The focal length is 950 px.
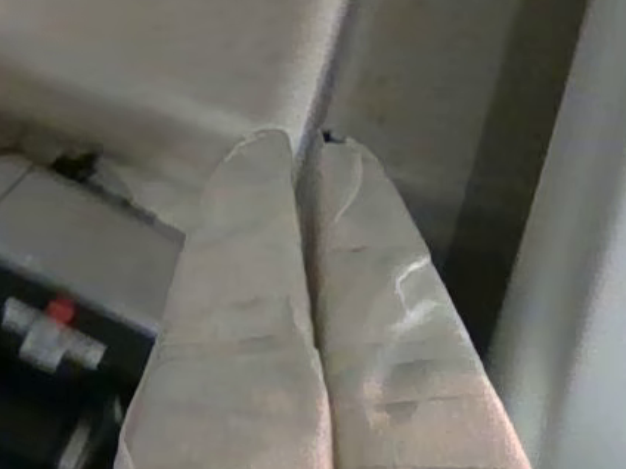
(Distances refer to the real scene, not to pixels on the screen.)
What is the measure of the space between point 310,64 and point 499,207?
98 mm

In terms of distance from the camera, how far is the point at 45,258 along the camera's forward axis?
0.960 meters

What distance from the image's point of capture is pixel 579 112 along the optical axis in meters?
0.408

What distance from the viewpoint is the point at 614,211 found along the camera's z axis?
0.402m

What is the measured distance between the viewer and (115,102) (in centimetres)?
37.2

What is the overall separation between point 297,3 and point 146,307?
62.8cm

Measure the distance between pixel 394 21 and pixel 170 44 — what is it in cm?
9.3

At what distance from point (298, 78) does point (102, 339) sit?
0.646 metres

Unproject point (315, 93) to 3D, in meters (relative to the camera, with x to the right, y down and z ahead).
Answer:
(0.000, -0.057, 0.385)

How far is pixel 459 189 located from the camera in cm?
40.1

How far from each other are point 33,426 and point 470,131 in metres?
0.715

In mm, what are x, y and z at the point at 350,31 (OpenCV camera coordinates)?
(14, -83, 392)

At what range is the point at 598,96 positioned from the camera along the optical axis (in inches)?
16.00

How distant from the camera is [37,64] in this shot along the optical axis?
0.367 meters

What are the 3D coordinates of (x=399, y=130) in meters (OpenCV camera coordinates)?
(0.034, -0.043, 0.398)

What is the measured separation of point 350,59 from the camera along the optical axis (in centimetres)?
39.4

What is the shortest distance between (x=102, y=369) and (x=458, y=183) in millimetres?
656

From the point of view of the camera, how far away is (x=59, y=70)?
1.207 feet
